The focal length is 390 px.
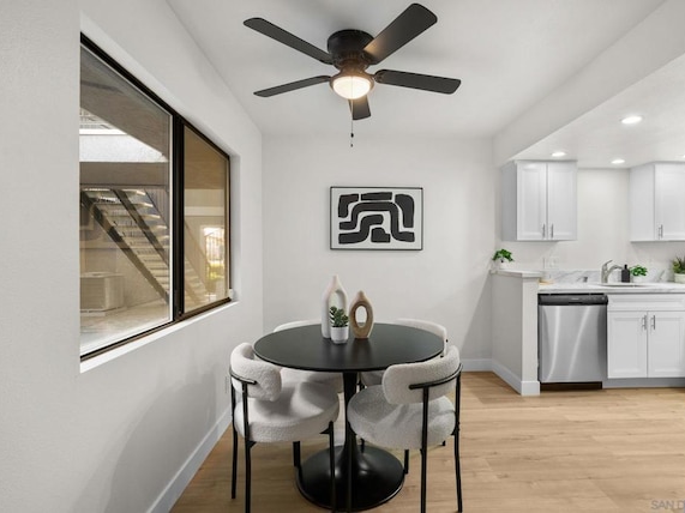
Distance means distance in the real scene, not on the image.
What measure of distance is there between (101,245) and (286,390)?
1.17 metres

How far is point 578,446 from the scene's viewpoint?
2532 mm

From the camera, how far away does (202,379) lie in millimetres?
2465

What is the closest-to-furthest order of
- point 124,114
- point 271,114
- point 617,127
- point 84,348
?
point 84,348 < point 124,114 < point 617,127 < point 271,114

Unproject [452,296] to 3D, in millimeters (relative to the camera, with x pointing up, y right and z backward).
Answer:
(-441, 1213, -4193)

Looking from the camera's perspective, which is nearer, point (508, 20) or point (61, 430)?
point (61, 430)

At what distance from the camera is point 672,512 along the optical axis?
190 cm

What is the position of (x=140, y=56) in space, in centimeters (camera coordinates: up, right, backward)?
(88, -89, -175)

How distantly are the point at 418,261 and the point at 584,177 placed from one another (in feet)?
6.95

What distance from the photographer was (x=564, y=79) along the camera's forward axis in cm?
274

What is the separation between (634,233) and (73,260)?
5001 mm

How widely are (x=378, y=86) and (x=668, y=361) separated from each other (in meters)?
3.61

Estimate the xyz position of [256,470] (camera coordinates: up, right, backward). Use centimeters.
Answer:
(-128, -51, -233)

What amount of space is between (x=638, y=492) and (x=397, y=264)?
2647mm

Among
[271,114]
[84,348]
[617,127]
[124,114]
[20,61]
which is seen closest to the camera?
[20,61]

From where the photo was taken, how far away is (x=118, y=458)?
1589mm

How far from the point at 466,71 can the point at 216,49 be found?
1638 mm

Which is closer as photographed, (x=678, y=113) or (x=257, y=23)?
(x=257, y=23)

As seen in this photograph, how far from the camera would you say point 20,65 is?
113cm

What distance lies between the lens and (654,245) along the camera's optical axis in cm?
417

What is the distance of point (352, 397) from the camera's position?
2.08 metres

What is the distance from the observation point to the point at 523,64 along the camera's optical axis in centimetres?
251

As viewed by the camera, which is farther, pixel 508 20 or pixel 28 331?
pixel 508 20
